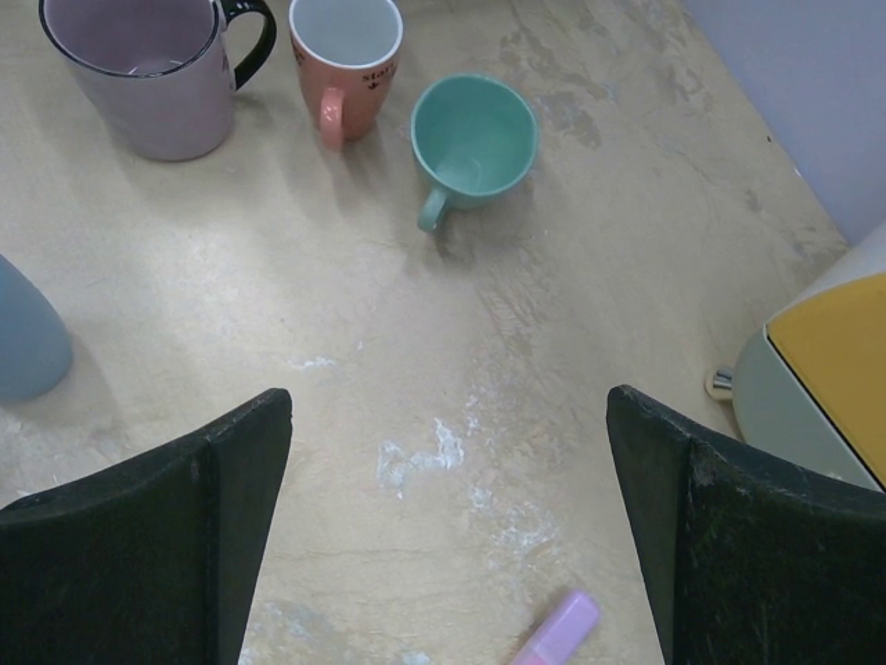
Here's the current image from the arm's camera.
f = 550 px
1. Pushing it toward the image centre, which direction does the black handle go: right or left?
right
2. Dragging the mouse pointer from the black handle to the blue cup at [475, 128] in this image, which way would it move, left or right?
right
